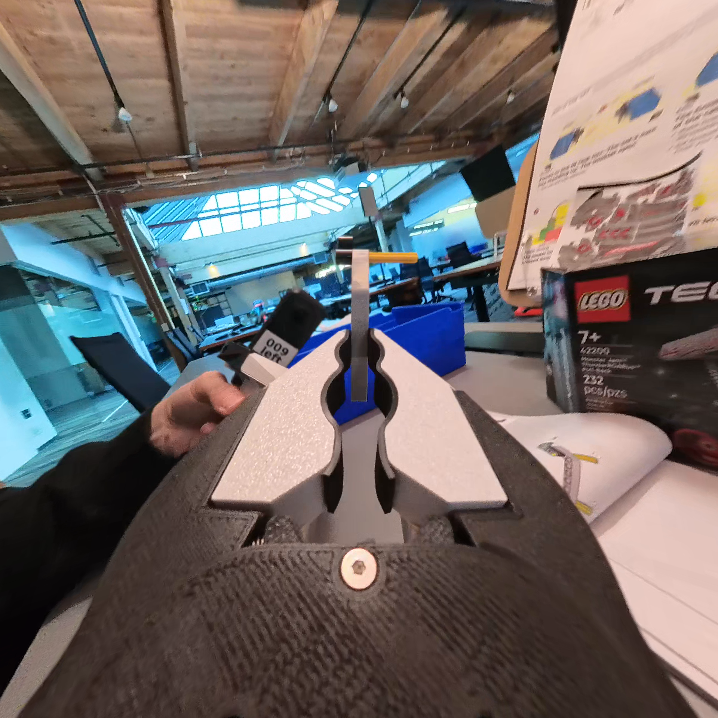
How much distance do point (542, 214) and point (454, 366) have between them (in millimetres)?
235

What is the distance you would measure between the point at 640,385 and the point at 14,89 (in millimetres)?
4870

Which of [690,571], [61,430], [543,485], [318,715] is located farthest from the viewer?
[61,430]

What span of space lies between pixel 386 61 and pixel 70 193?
14.168 ft

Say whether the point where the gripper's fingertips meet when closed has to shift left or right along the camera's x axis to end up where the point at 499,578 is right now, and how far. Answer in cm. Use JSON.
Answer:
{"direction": "right", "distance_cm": 2.3}

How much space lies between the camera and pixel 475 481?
0.068 meters

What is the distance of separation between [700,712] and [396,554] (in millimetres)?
156

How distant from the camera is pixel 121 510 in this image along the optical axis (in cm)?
25.4

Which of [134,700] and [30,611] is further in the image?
[30,611]

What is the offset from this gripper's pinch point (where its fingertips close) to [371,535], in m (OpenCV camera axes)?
(0.009, 0.143, 0.067)

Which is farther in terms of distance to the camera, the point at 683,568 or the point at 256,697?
the point at 683,568

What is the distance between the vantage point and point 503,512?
0.203 feet

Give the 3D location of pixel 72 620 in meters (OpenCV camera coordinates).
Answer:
(-0.204, 0.186, 0.214)

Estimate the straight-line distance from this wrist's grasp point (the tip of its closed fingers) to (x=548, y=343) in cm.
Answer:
24.4

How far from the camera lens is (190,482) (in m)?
0.067

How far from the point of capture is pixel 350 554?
0.052 metres

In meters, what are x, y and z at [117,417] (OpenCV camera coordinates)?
(-3.458, 0.844, 4.315)

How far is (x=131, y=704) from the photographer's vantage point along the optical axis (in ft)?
0.122

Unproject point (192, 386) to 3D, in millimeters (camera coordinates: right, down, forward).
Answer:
(-133, 22, 241)

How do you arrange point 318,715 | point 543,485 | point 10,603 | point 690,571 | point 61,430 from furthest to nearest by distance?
point 61,430, point 10,603, point 690,571, point 543,485, point 318,715

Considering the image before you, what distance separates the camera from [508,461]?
0.072m

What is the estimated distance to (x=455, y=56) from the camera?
4116 mm

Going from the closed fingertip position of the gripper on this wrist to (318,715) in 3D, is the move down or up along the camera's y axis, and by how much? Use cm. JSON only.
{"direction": "down", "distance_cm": 5.8}

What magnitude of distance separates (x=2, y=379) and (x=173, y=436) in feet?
17.702

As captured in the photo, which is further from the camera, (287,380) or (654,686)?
(287,380)

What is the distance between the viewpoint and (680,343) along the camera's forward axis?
18.3 cm

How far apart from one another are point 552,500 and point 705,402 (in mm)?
208
